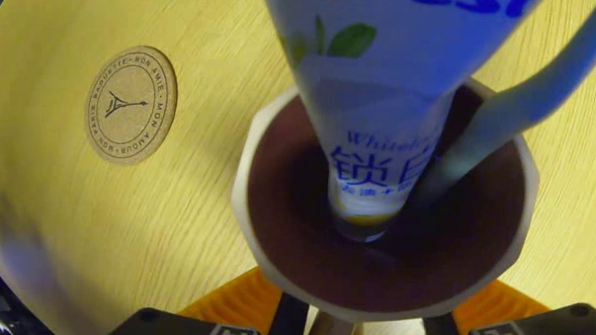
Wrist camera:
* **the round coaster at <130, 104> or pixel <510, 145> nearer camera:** pixel <510, 145>
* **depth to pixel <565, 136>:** 5.7 inches
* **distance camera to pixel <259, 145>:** 3.3 inches
